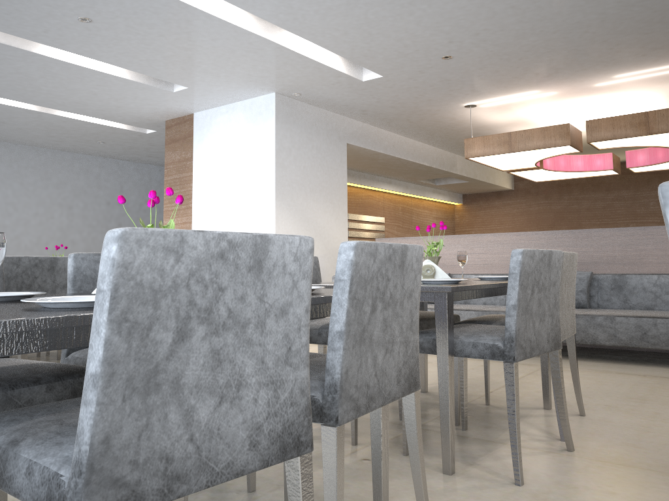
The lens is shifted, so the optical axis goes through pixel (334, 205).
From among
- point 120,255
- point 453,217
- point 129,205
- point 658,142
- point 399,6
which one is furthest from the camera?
point 453,217

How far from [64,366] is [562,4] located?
3857 mm

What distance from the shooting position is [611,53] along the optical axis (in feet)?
16.2

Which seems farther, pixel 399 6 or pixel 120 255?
pixel 399 6

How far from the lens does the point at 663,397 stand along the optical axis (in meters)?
3.04

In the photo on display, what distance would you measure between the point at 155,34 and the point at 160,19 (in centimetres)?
29

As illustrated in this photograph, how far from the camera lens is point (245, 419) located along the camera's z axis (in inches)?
35.8

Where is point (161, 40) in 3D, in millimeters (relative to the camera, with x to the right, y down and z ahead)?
(-1368, -1303, 4574)

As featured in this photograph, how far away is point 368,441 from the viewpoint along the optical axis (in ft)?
7.64

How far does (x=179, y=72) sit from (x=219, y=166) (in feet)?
4.41

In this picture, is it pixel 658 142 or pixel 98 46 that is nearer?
pixel 98 46

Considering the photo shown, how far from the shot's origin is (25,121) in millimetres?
7026

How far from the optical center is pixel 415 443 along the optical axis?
149 centimetres

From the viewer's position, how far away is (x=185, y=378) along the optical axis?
0.83 m

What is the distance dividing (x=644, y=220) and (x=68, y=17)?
31.0 feet

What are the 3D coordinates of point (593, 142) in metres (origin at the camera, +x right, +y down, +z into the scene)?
(2.57, -0.62, 5.73)

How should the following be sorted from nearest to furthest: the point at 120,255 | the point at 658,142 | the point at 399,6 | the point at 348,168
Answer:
1. the point at 120,255
2. the point at 399,6
3. the point at 658,142
4. the point at 348,168

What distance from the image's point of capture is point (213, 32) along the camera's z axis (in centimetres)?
443

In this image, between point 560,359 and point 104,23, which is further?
point 104,23

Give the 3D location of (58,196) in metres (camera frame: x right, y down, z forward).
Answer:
(-4.15, -0.13, 8.68)

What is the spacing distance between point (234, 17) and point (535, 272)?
10.3 feet

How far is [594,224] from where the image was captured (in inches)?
411

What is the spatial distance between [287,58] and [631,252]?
3.32 meters
